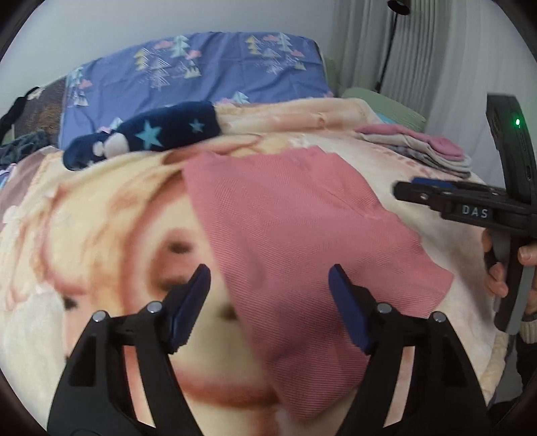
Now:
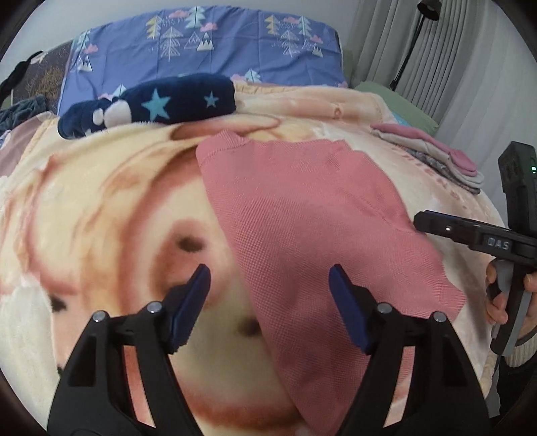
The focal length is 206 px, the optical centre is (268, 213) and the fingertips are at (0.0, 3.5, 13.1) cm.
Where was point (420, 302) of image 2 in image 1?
[408, 287]
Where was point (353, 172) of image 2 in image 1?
[327, 173]
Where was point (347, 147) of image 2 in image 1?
[321, 151]
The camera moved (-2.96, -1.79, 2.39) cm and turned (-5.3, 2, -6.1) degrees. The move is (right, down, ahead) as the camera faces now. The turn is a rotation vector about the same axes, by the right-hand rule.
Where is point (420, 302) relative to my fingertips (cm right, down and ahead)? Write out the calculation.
Same point in image 1: (408, 287)
Lens distortion: too large to triangulate
Depth ≈ 12.5 cm
Right of the camera ≈ 12.7 cm
Down from the camera ≈ 7.4 cm
From the fingertips = (right, down, depth) - fingertips = (12.7, 7.4, 12.5) - (0.0, 3.5, 13.1) = (12.7, 3.9, -0.6) cm
Between the fingers? no
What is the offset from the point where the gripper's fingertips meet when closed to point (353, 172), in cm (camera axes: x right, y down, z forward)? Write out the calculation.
Same point in image 1: (327, 173)
Lens distortion: too large to triangulate
Depth ≈ 22.0 cm
Right of the camera ≈ 9.9 cm
Down from the camera ≈ -4.7 cm
From the fingertips = (right, down, depth) - fingertips = (9.9, -4.7, 22.0) - (0.0, 3.5, 13.1) = (9.9, -8.2, 8.9) cm
Between the fingers? no
